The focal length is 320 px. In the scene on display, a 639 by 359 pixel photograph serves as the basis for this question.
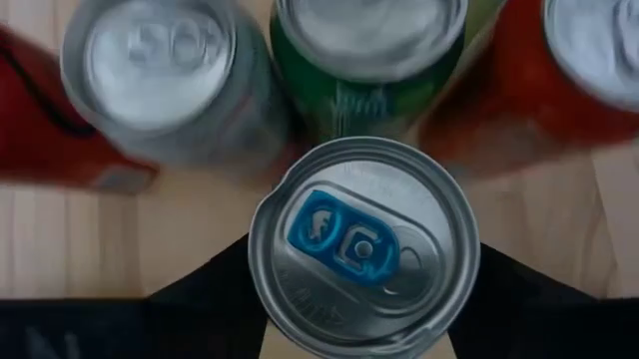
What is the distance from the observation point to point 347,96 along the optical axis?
0.10 m

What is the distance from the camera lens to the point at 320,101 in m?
0.10

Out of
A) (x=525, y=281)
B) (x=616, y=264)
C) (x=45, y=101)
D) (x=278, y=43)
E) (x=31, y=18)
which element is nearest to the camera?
(x=525, y=281)

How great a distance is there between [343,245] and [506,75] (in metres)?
0.08

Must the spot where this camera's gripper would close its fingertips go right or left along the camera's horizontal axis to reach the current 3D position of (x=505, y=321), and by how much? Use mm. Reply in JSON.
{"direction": "right", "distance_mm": 26}

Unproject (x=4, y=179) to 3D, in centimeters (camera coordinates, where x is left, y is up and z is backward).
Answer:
(13.0, 0.1, -13.1)

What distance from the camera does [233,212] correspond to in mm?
213

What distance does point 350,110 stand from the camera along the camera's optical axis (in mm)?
102

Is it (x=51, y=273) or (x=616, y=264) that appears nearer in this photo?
(x=616, y=264)

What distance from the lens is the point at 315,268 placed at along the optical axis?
0.08 m

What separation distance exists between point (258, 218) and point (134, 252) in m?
0.18

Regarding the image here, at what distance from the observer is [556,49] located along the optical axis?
90 mm

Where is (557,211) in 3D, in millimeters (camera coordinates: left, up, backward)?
(-148, -18, -201)

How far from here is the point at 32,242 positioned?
219 mm

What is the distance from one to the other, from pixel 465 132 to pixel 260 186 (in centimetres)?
12.8

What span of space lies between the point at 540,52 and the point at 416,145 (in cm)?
11.8

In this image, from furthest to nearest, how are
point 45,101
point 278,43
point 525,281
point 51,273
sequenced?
point 51,273 > point 45,101 > point 278,43 > point 525,281

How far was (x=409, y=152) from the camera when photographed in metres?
0.08

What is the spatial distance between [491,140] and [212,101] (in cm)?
10.7

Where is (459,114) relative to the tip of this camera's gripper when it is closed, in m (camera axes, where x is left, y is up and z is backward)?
(-0.051, 0.050, -0.034)

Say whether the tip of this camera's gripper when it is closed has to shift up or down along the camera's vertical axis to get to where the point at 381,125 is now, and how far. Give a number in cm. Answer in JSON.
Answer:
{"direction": "up", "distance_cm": 3.9}

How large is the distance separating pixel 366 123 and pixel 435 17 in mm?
36

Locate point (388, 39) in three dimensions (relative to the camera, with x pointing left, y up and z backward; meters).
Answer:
(-0.019, 0.041, -0.091)

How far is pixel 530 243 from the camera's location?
19.9cm

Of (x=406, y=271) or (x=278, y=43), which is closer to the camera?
(x=406, y=271)

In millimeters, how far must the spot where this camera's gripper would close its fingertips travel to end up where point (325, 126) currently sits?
42

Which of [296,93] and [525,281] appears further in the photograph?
[296,93]
